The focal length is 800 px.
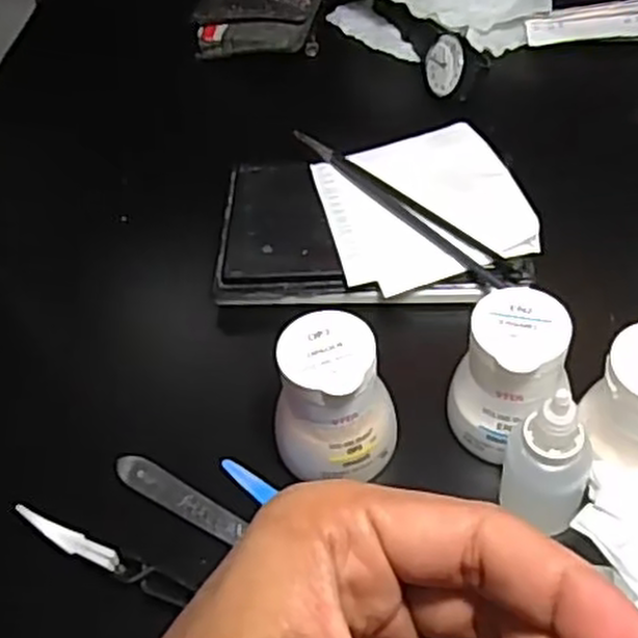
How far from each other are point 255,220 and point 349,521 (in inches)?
9.57

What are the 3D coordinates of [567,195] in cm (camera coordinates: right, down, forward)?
(13.6, -6.8, 43.3)

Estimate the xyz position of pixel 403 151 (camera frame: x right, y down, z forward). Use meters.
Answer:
(0.046, -0.090, 0.427)

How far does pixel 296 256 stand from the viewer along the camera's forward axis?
387 mm

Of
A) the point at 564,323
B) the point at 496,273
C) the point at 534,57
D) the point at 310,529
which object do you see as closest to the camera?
the point at 310,529

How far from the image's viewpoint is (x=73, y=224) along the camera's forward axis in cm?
51.8

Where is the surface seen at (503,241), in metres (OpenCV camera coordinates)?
(0.087, -0.037, 0.374)

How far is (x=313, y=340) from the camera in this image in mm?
302

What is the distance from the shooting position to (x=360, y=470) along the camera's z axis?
321 millimetres

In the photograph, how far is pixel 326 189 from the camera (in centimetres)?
41.2

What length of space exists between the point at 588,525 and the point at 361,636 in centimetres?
12.7

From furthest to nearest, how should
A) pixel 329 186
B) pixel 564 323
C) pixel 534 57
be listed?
pixel 534 57 → pixel 329 186 → pixel 564 323

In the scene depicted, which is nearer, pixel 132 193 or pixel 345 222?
pixel 345 222

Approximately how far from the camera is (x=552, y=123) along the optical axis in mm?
478

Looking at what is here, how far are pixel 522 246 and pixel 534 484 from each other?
0.424 ft

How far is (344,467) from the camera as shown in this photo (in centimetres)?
31.8

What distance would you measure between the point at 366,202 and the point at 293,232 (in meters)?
0.041

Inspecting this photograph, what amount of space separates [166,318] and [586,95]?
311 mm

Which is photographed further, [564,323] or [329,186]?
[329,186]

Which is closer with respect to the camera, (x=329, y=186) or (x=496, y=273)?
(x=496, y=273)

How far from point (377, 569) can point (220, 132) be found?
42.4cm

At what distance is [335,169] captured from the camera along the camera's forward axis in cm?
42.1

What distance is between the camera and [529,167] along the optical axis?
447 mm
